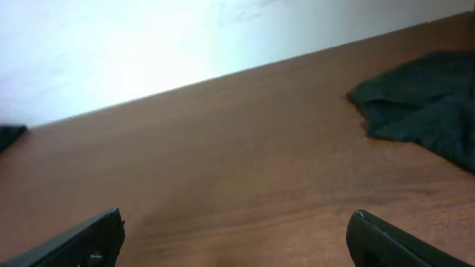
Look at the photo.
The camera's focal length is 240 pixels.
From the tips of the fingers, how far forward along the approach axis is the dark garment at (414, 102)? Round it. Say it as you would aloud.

Twenty-six centimetres

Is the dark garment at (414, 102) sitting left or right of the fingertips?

Right

